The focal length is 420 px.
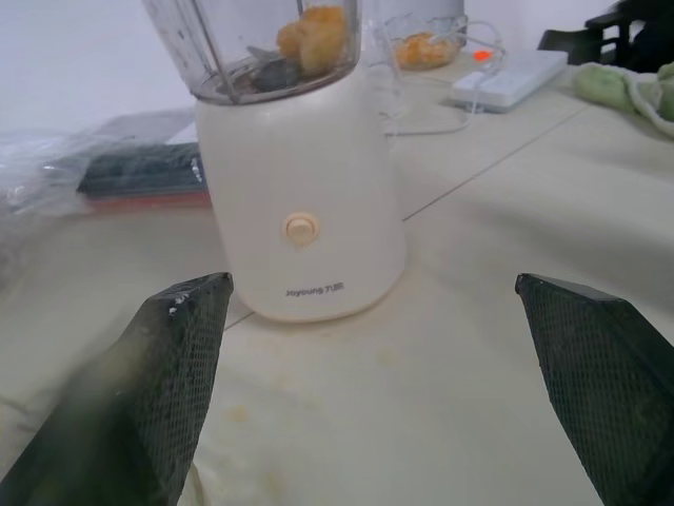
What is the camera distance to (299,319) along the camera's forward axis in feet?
0.922

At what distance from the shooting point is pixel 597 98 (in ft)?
1.612

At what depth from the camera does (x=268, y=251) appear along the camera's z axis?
258mm

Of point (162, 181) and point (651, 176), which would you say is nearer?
point (651, 176)

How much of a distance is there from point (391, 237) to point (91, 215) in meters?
0.384

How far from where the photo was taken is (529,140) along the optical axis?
1.477ft

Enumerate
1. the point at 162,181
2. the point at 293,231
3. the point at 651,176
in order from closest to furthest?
the point at 293,231
the point at 651,176
the point at 162,181

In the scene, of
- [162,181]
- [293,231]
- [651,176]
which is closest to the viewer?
[293,231]

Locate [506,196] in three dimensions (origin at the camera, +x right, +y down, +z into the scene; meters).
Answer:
(0.154, -0.052, 0.373)

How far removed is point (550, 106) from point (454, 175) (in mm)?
204

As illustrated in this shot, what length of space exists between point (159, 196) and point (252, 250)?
0.830 feet

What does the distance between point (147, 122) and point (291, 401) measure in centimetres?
44.4

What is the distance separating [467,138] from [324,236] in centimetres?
29.8

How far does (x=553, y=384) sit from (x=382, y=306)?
0.205m

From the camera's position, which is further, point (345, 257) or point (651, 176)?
point (651, 176)

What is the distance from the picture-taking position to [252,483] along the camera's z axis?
20.8cm

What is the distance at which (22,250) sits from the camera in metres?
0.429

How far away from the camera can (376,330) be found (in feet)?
0.894

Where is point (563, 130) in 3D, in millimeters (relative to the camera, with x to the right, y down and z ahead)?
(255, -139, 457)

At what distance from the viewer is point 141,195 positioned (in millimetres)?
462

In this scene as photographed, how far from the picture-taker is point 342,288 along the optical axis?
27.3cm

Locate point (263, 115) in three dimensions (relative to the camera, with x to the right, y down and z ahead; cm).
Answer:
(-3.8, -7.3, 21.8)

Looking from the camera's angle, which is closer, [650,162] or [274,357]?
[274,357]
